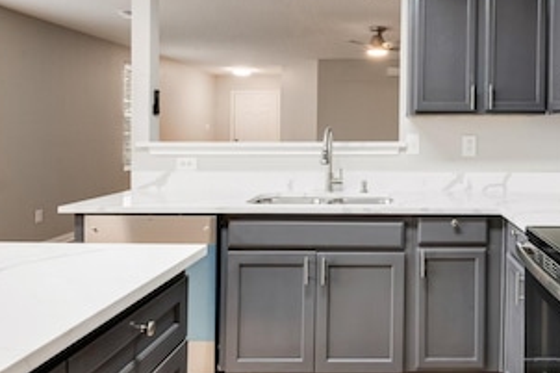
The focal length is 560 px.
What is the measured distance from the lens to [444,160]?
305cm

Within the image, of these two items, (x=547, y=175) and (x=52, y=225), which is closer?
(x=547, y=175)

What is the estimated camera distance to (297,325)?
268cm

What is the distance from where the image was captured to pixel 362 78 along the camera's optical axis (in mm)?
8131

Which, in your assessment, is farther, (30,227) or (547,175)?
(30,227)

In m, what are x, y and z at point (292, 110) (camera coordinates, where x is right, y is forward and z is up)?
(0.22, 8.62, 1.18)

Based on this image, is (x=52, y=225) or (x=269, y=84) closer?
(x=52, y=225)

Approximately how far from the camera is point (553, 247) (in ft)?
5.20

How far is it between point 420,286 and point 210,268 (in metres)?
0.97

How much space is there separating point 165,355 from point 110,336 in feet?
0.92

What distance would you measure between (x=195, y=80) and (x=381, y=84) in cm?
349

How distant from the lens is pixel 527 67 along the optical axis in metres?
2.62

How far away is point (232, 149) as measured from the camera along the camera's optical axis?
3264mm

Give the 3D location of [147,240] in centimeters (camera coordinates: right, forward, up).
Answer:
(-57, 273, -23)

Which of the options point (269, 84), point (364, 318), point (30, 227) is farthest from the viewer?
point (269, 84)

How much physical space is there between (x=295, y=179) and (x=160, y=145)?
30.9 inches

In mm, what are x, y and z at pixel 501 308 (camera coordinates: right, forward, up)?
(1015, 2452, -563)

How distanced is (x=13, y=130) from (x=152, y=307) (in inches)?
192

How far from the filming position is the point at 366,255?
2.57 m

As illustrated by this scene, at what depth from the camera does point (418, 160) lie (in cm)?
308

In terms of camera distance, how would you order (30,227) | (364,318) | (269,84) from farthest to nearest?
(269,84), (30,227), (364,318)

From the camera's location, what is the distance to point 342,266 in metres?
2.60

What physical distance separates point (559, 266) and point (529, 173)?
1547mm
